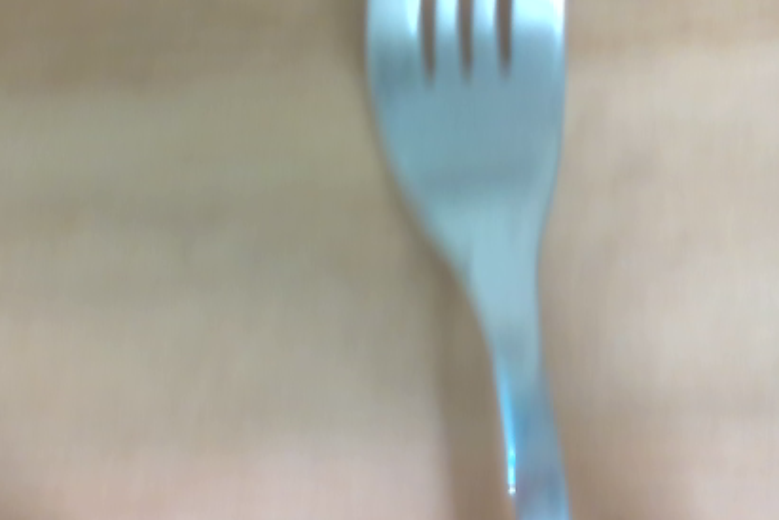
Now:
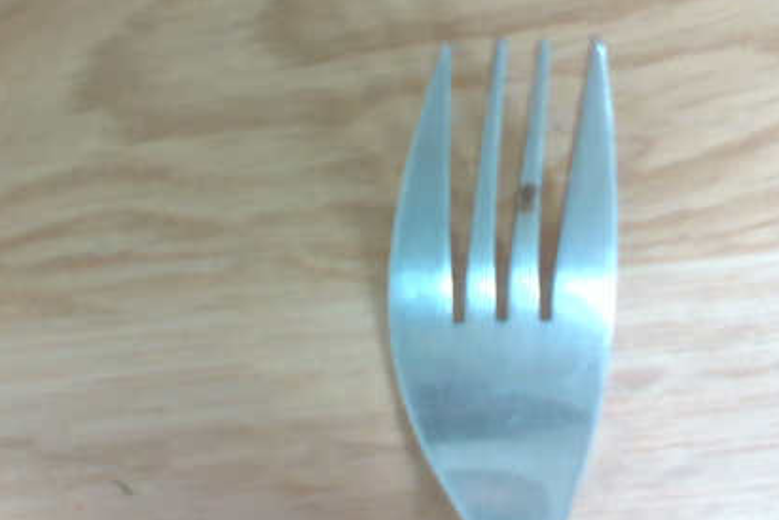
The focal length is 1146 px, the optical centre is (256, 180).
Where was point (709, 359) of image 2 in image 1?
[703, 146]
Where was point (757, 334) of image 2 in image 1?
[745, 126]
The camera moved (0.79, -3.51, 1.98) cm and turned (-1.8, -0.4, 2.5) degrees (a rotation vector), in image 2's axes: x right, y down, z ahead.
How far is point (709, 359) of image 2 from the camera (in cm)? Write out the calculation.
Match in image 1: (703, 146)
Lens distortion: small
Corrected for the turn = (703, 146) rotated by (1.8, 0.4, -2.5) degrees = (710, 90)
Parallax in y = 90 − 359 = -269 px
Pixels from centre = 90 − 180 = -90 px
Depth = (focal length × move down − pixels from centre × move ahead) ÷ parallax = (1146 × (-3.51) − (-90) × 1.98) ÷ (-269) = (-4022.46 − (-178.2)) ÷ (-269) = -3844.26 ÷ (-269) = 14.3 cm
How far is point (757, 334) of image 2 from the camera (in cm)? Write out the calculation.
Match in image 1: (745, 126)
Lens distortion: small
Corrected for the turn = (745, 126) rotated by (1.8, 0.4, -2.5) degrees = (752, 68)
Parallax in y = 68 − 334 = -266 px
Pixels from centre = 68 − 180 = -112 px
Depth = (focal length × move down − pixels from centre × move ahead) ÷ parallax = (1146 × (-3.51) − (-112) × 1.98) ÷ (-266) = (-4022.46 − (-221.76)) ÷ (-266) = -3800.7 ÷ (-266) = 14.3 cm
